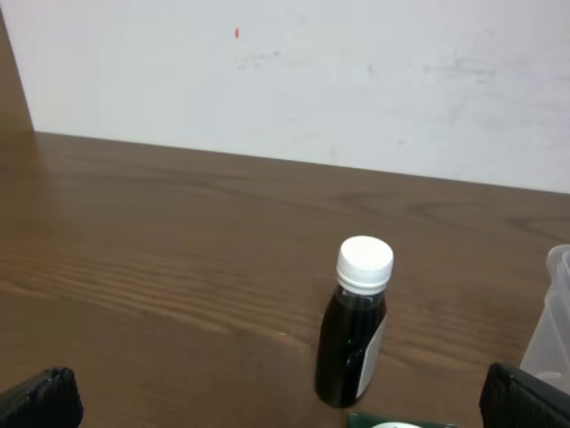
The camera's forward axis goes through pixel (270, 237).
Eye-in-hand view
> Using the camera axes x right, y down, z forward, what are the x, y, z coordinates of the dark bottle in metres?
(0.047, 0.045, 0.243)
